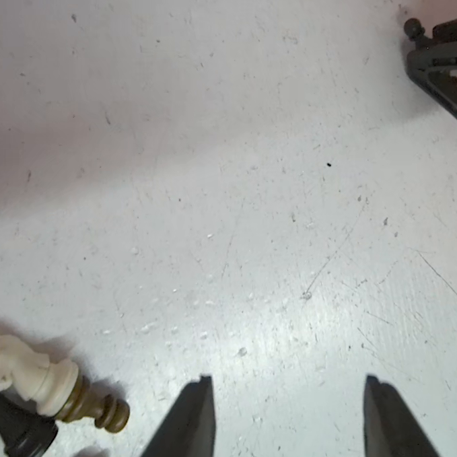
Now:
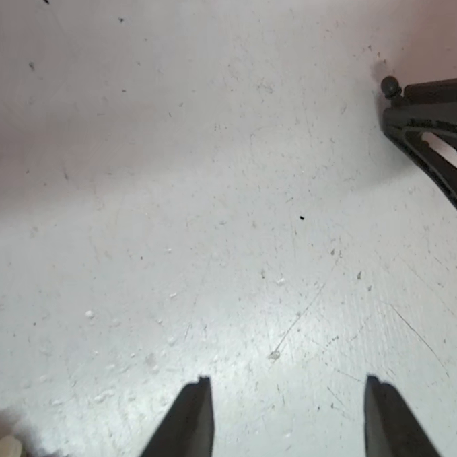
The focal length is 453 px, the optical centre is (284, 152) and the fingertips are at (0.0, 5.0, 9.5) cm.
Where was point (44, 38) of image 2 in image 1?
out of view
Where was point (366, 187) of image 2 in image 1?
[390, 136]
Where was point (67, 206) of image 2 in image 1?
[110, 149]
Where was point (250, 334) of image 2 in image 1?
[282, 274]
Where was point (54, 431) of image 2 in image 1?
[105, 358]
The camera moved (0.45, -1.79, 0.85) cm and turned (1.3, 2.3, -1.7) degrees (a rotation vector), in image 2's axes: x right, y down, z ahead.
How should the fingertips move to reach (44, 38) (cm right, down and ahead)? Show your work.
In image 1: out of view, so can't triangulate
Estimated depth ≈ 16.3 cm
Right of the camera ≈ -8.6 cm
Down from the camera ≈ -3.9 cm
Offset = (right, down, depth) - fingertips = (-8.6, -3.9, 16.3) - (0.0, 5.0, 9.5) = (-8.6, -8.9, 6.8) cm
Between the fingers? no
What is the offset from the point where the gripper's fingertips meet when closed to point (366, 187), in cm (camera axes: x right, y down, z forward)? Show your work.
In image 1: (390, 136)
Lens distortion: small, but non-square pixels can throw off triangulation
Estimated depth ≈ 23.0 cm
Right of the camera ≈ 4.2 cm
Down from the camera ≈ 1.6 cm
Offset = (right, down, depth) - fingertips = (4.2, 1.6, 23.0) - (0.0, 5.0, 9.5) = (4.2, -3.4, 13.5) cm
Between the fingers? no
